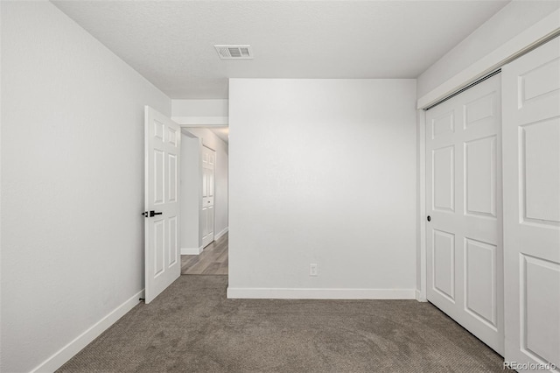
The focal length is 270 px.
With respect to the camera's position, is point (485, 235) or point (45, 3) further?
point (485, 235)

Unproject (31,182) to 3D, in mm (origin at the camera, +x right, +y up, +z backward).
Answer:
(-1522, 24, -1661)

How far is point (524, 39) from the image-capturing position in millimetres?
1661

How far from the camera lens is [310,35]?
2182 mm

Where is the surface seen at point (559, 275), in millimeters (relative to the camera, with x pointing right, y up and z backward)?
(1551, -493, -1502)

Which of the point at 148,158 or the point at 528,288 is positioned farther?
the point at 148,158

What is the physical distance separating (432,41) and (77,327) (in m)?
3.62

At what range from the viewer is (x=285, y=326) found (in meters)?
2.40

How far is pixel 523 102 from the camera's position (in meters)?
1.70

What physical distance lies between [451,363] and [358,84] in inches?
105

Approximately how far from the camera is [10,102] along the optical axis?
1.53 meters

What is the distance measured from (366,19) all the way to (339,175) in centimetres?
153

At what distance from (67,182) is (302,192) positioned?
2.10 m

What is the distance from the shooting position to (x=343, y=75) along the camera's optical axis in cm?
295

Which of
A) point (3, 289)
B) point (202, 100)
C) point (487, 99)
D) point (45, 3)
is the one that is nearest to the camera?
point (3, 289)

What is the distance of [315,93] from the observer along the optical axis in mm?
3051

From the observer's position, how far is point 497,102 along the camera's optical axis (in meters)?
1.97

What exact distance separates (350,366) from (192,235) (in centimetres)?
379

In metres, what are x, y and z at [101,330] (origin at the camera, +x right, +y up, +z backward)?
(-1.50, -1.21, -2.27)

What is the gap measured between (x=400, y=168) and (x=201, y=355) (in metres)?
2.62

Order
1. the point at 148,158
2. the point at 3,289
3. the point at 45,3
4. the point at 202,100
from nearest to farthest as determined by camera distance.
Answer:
the point at 3,289 → the point at 45,3 → the point at 148,158 → the point at 202,100

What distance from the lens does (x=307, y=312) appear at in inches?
106

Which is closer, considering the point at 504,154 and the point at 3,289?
the point at 3,289
